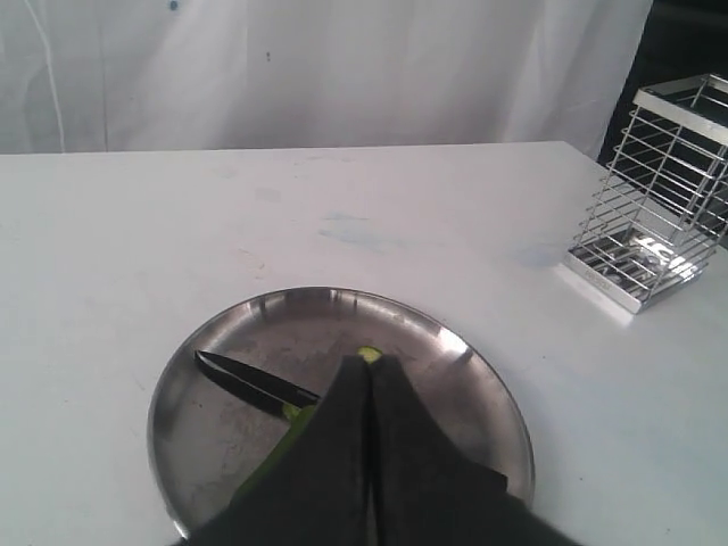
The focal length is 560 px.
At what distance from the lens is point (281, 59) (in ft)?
2.483

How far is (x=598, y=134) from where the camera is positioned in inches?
42.29

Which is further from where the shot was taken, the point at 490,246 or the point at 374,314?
the point at 490,246

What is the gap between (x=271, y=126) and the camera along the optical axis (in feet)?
2.639

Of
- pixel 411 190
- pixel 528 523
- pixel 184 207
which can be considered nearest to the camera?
pixel 528 523

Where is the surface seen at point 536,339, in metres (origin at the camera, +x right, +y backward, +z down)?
(0.159, -0.512, 0.084)

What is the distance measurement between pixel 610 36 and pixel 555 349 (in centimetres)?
67.3

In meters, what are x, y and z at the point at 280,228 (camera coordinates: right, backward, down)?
(-0.085, -0.583, -0.020)

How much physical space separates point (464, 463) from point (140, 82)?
73.3cm

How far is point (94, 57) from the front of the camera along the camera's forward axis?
0.673m

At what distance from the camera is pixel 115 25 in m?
0.663

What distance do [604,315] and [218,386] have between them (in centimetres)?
38.5

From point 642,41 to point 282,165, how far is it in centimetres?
70.1

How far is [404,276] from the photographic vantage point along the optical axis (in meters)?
0.550

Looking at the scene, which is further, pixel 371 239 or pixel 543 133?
pixel 543 133

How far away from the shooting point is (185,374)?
39.7cm

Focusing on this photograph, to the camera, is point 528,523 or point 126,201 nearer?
point 528,523

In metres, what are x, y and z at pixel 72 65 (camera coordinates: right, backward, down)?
(-0.343, -0.669, -0.215)

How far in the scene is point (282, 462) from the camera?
78 millimetres

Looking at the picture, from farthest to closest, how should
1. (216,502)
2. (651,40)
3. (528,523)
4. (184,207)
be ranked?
1. (651,40)
2. (184,207)
3. (216,502)
4. (528,523)

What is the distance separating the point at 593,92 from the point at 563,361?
68.0 centimetres

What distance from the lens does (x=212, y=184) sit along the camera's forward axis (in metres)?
0.636

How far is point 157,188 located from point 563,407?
455 mm
